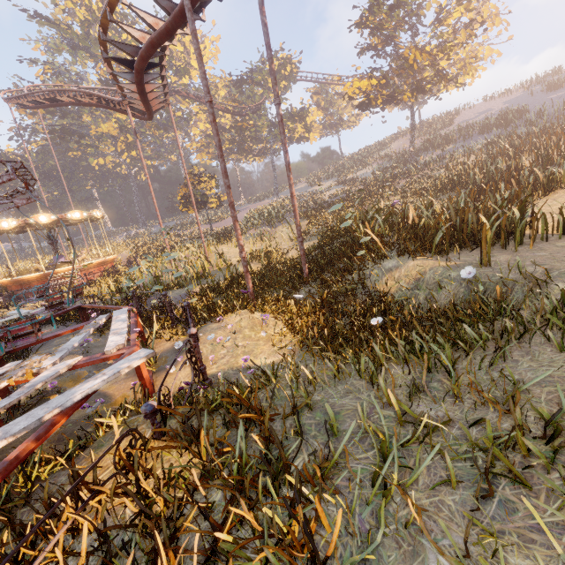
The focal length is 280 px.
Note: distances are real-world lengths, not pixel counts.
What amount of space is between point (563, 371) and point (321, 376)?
230cm

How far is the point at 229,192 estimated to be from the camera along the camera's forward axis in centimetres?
765

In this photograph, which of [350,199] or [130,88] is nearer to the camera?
[130,88]

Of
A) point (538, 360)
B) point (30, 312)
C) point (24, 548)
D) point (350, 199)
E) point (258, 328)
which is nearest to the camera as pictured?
point (24, 548)

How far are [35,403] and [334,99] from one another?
58.1m

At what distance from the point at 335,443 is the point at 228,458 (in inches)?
35.9

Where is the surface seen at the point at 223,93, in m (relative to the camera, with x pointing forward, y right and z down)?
(50.62, -10.52, -33.93)

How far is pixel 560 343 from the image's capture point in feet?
9.33

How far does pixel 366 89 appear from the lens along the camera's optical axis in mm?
25281

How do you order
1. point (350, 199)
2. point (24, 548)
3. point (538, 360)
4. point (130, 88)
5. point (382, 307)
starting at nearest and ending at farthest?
point (24, 548) → point (538, 360) → point (382, 307) → point (130, 88) → point (350, 199)

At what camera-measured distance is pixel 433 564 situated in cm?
148

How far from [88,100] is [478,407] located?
1024 inches

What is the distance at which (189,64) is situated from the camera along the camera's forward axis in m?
51.4

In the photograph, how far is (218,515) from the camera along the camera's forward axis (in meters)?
2.06

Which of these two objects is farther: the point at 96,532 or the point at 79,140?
the point at 79,140

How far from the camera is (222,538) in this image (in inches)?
67.3

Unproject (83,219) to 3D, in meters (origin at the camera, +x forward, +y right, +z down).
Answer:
(22.83, -16.09, -5.10)

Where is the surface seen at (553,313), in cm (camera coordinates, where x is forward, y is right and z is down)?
(333, 320, 37)

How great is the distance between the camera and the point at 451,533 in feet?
5.24

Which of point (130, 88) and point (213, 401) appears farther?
point (130, 88)

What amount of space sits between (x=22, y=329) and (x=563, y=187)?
662 inches

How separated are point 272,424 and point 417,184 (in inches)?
913

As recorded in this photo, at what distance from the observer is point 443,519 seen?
1674 mm
